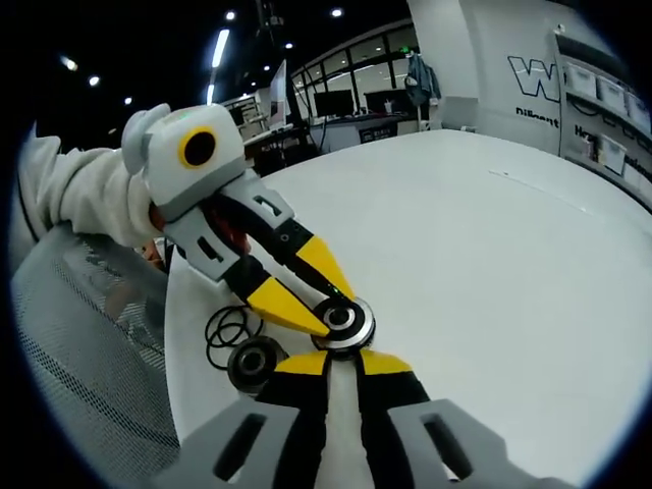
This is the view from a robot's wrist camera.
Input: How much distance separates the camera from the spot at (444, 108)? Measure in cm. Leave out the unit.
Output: 171.9
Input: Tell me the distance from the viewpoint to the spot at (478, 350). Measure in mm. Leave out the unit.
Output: 105
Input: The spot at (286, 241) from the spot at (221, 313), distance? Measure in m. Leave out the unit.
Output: 0.105
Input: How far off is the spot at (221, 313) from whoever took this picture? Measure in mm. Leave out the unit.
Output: 176
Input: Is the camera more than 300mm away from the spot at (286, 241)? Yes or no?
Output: No
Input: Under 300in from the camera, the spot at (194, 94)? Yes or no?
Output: Yes
